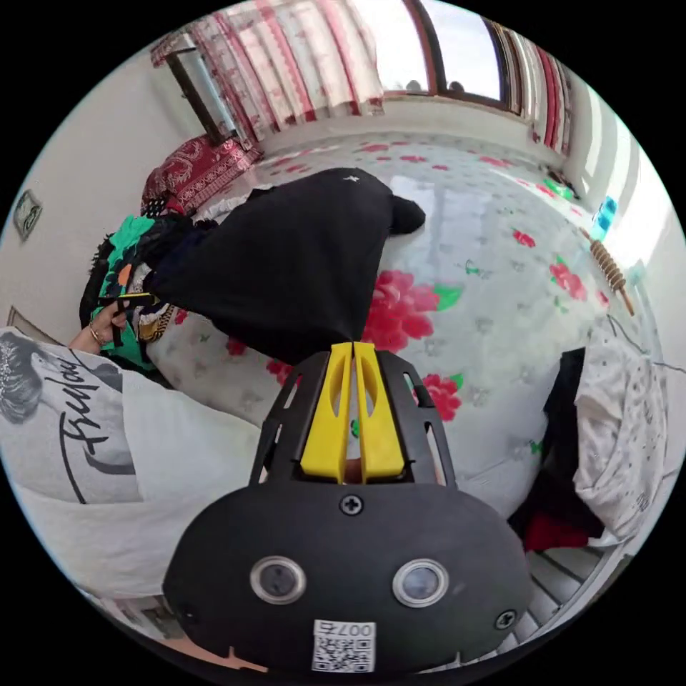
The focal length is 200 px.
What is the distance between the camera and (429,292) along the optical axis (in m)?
0.406

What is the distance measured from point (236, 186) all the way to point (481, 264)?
6.150 ft

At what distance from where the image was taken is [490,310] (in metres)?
0.358

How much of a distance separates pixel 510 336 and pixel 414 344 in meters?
0.212

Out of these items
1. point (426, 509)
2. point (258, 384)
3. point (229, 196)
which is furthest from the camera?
point (229, 196)

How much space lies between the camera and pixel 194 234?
0.764 m

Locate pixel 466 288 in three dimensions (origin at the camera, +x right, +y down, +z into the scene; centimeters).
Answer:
(27.8, -14.3, 39.1)

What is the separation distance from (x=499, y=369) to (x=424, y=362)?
149mm

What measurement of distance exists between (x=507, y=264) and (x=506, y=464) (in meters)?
0.477

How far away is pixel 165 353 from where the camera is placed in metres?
0.524

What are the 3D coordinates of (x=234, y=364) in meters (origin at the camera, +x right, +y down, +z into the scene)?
(-0.257, 0.029, 0.433)

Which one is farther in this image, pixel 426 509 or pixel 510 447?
pixel 510 447

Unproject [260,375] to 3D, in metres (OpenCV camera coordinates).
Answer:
(-0.177, 0.051, 0.404)

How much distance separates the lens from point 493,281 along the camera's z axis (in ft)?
1.260

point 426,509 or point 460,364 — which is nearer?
point 426,509

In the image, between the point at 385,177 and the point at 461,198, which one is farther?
the point at 385,177

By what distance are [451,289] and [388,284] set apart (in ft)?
0.473

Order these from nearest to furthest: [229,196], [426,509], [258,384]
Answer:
[426,509]
[258,384]
[229,196]

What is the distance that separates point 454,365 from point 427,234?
1.283 feet

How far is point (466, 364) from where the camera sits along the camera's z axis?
327 millimetres

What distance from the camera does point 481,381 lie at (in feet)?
1.012

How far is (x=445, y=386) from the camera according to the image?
32.2 cm

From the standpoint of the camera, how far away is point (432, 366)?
1.122 ft
